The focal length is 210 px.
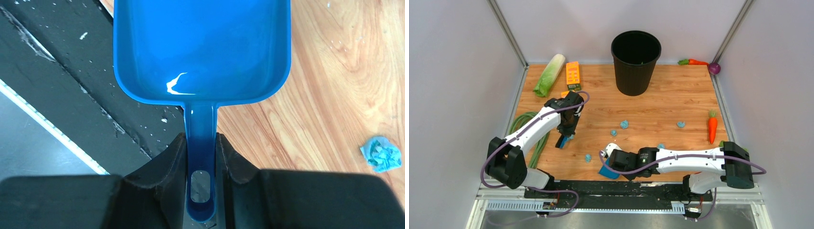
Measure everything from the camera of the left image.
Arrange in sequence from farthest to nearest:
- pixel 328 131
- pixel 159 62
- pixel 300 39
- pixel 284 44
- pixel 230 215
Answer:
pixel 328 131
pixel 300 39
pixel 159 62
pixel 284 44
pixel 230 215

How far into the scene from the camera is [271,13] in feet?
0.47

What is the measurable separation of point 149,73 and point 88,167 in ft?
0.52

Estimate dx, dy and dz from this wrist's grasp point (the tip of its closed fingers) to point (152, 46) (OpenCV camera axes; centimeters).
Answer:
(-3.0, -6.8, 0.3)

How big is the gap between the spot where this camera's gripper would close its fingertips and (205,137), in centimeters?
2.0

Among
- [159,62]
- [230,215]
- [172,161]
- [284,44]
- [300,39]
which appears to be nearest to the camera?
[230,215]

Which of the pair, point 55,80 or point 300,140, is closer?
point 55,80

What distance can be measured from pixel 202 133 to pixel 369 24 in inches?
7.29

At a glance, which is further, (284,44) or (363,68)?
(363,68)

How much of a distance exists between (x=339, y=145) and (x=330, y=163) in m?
0.03

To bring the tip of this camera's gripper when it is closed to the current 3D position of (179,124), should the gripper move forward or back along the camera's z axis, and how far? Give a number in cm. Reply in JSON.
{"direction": "forward", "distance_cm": 7.1}

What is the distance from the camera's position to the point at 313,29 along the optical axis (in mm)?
184

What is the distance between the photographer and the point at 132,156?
0.23 meters

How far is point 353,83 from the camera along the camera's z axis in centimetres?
20.8

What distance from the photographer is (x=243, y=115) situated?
220 millimetres

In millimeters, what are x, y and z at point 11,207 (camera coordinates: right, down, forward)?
(-29, 14, 31)

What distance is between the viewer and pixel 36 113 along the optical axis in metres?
0.20

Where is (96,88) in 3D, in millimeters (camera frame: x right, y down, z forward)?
(-100, -24, 196)

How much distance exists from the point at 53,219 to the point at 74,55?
19.1 centimetres

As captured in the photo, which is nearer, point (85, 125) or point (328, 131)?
point (85, 125)

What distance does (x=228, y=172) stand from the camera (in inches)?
3.17

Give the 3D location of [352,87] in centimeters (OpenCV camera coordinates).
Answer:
(15.7, -2.7, 21.0)

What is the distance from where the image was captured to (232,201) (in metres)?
0.06

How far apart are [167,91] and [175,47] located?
0.108 ft

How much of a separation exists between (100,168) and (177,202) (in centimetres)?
17.9

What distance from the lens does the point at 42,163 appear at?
23.3cm

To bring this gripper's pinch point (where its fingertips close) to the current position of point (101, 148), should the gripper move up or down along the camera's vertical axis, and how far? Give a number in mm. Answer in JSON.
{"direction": "down", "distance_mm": 21}
